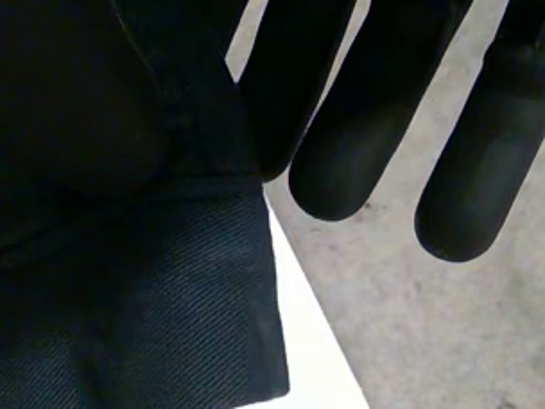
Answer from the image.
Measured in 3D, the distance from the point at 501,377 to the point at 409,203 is 162 mm.
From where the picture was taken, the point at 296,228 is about 637 mm away.
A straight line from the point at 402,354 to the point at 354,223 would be 120 mm long.
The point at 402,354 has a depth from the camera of 609 mm.
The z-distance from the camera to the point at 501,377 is 583 mm.
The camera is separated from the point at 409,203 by 604 mm.
